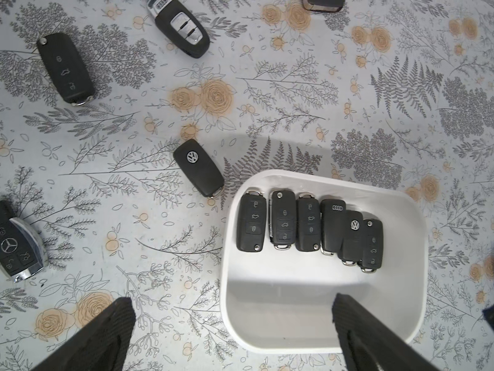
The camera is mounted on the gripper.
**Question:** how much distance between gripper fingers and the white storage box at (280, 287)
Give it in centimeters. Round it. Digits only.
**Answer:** 20

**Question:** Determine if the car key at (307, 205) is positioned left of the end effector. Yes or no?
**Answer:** no

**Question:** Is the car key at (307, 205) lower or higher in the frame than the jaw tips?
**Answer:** higher

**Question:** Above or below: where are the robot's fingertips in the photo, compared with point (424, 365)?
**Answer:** above

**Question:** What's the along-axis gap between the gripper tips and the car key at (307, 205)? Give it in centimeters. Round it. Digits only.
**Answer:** 17

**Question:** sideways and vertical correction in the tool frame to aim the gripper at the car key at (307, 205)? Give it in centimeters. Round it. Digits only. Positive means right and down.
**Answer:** [10, 5]

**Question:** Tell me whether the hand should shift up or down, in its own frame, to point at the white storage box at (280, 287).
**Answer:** down

